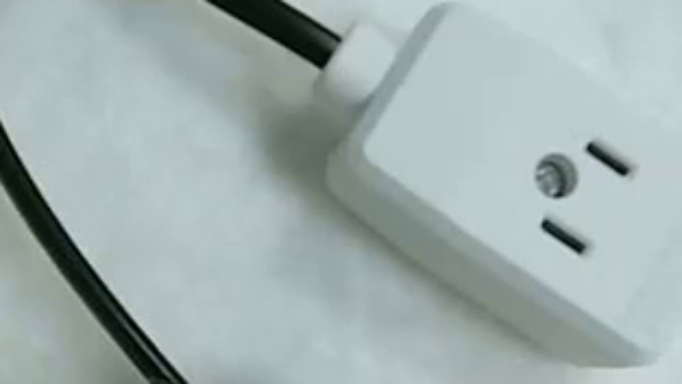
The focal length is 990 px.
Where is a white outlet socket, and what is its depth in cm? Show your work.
Location: (526, 210)
Edges: (468, 297), (605, 87)
Size in pixels = √((605 - 468)² + (297 - 87)²) = 251 px
Physical size ≈ 3.8 cm
Distance = focal length × physical size / size in pixels = 990 × 3.8 / 251 = 15.0 cm
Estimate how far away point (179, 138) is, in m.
0.162
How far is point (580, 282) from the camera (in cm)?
14.5
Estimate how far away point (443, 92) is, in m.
0.144
